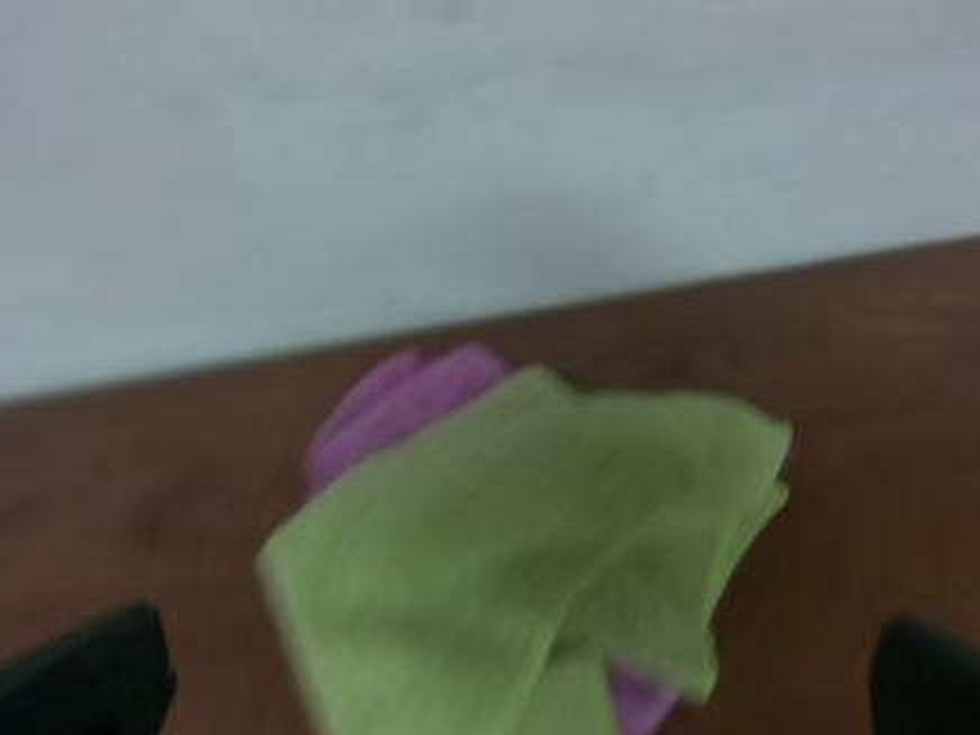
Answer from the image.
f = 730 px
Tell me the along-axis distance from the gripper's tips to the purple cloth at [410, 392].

26.4 centimetres or so.

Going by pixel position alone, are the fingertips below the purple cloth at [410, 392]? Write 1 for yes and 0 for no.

1.

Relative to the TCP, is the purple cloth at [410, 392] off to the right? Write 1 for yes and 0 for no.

0

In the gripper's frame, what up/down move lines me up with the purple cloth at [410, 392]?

The gripper should go 7.7 centimetres down.

